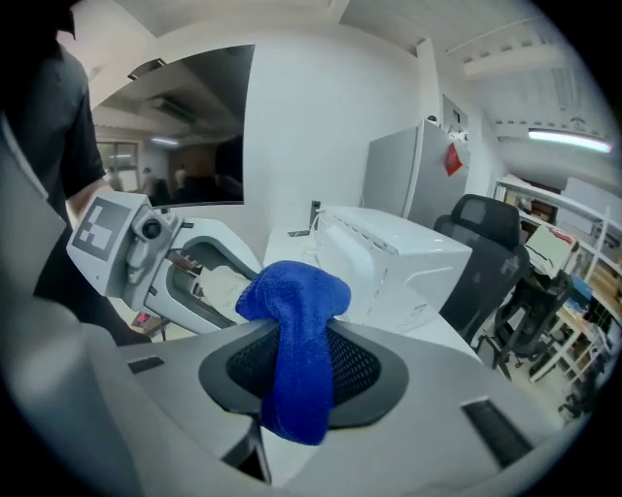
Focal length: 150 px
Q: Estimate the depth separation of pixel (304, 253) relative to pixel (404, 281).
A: Approx. 51.1 cm
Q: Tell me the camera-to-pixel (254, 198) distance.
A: Approx. 99.7 cm
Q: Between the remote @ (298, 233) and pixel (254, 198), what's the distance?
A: Approx. 41.7 cm
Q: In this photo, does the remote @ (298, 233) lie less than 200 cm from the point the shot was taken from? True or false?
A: True
